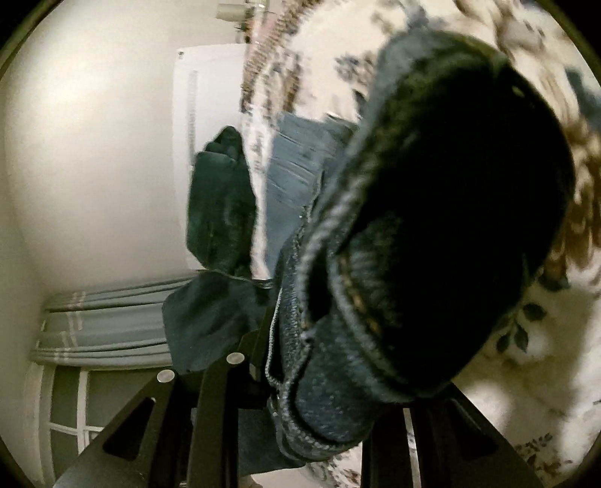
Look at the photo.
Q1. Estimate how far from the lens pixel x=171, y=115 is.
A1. 1.27 m

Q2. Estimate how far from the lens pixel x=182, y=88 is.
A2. 1.16 m

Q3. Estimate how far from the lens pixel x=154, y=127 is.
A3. 1.28 m

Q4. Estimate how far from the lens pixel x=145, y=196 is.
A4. 1.59 m

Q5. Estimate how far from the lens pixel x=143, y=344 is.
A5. 1.57 m

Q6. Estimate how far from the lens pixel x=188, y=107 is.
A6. 1.27 m

